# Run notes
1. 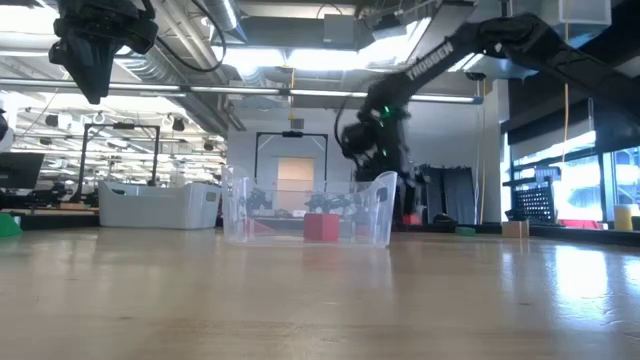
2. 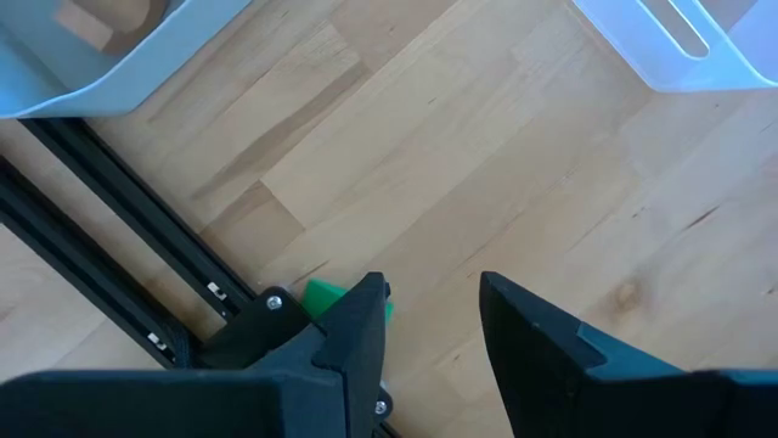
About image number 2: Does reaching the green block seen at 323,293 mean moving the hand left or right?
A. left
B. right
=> A. left
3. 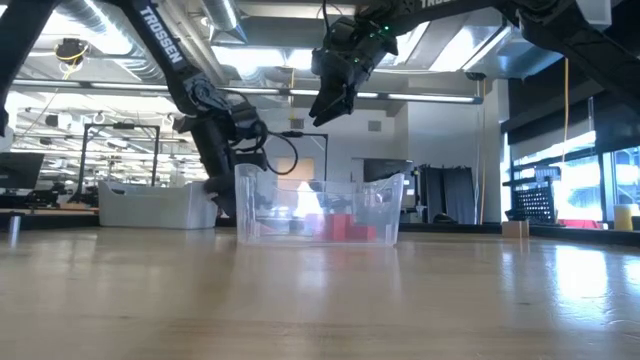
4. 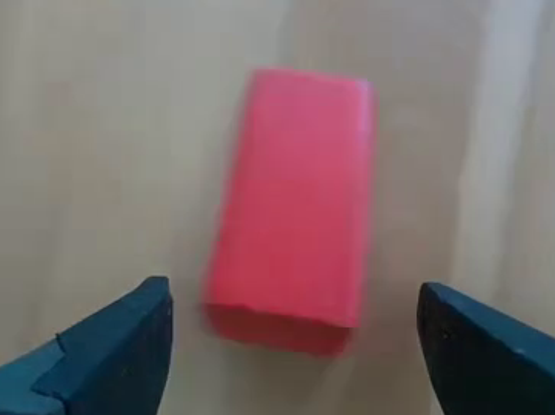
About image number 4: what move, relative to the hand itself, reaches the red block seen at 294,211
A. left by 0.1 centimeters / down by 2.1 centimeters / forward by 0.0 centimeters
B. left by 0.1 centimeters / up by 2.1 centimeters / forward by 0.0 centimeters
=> B. left by 0.1 centimeters / up by 2.1 centimeters / forward by 0.0 centimeters
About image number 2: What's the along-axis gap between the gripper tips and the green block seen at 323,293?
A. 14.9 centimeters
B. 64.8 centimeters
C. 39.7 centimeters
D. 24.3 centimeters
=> A. 14.9 centimeters
